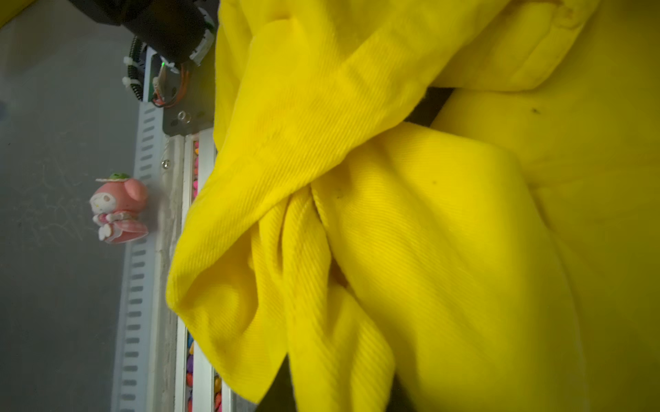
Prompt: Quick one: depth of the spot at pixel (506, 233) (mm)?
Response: 82 mm

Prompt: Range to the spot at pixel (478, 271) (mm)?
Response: 78 mm

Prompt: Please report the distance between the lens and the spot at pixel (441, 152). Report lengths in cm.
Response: 9.1 cm

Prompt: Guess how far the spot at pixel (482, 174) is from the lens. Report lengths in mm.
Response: 87 mm

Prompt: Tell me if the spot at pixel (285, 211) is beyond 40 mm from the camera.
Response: Yes

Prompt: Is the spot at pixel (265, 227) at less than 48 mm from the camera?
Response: No

